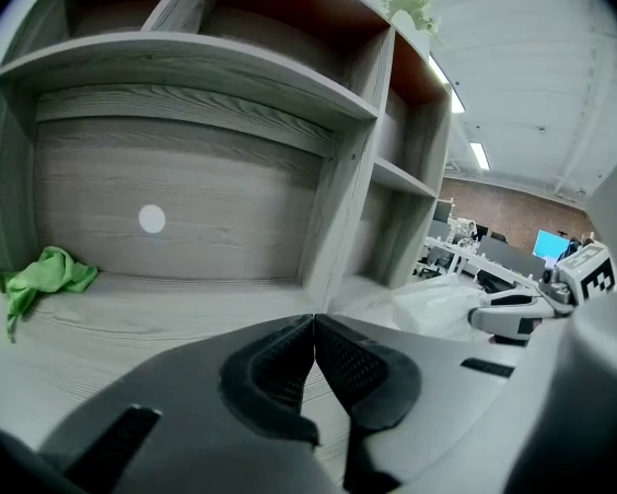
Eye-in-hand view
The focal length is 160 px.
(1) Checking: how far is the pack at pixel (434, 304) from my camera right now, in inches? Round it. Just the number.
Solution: 6
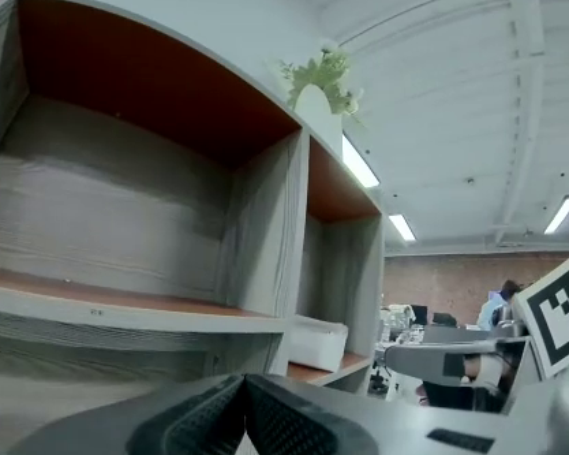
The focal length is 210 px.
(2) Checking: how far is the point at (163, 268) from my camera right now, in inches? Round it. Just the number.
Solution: 8
